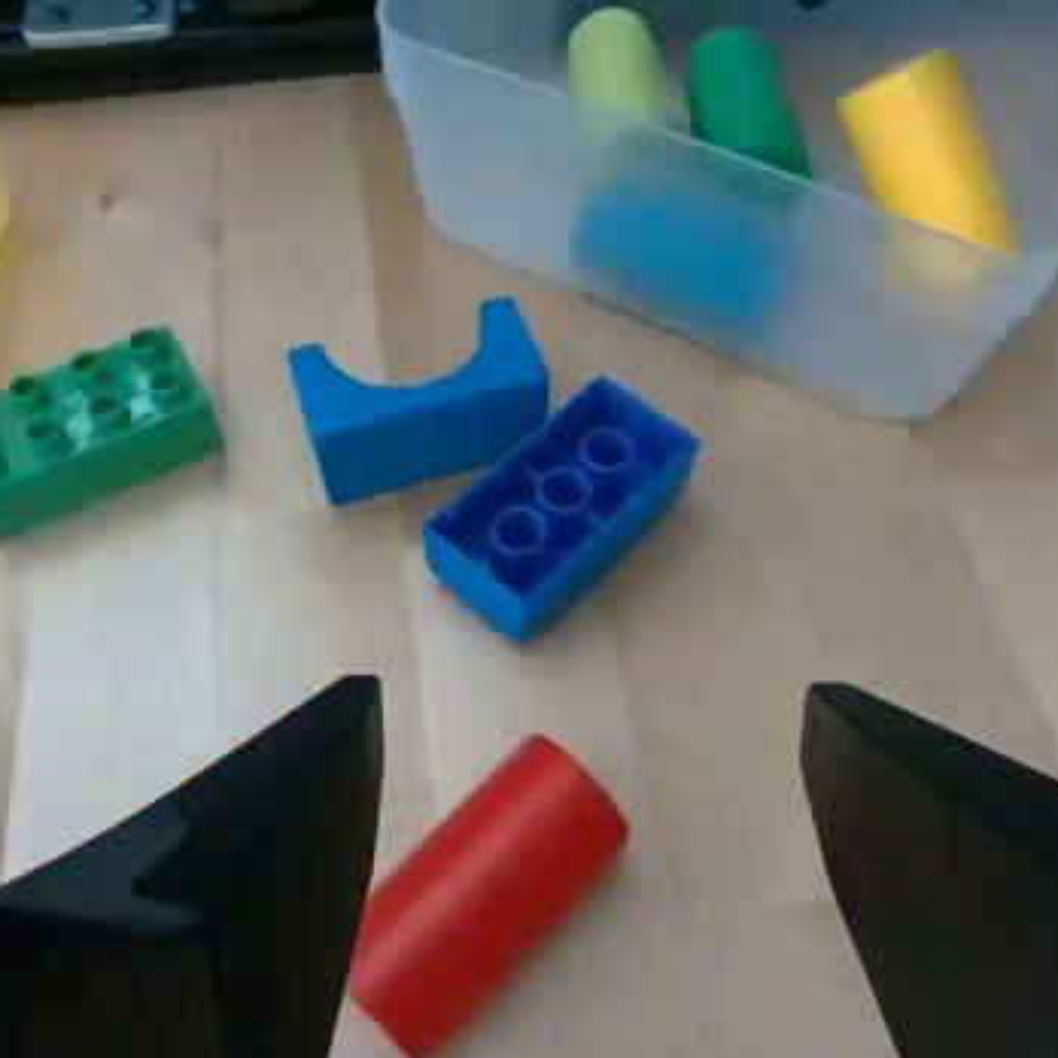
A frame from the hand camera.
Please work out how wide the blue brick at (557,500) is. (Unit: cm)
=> I'd say 3.6 centimetres.
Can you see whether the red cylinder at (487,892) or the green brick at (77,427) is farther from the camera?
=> The green brick is further away.
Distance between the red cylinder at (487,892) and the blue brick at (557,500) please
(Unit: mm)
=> That's roughly 96 millimetres.
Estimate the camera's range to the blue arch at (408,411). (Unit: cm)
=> It's roughly 23.5 centimetres from the lens.
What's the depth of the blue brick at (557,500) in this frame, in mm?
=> That's 237 millimetres.
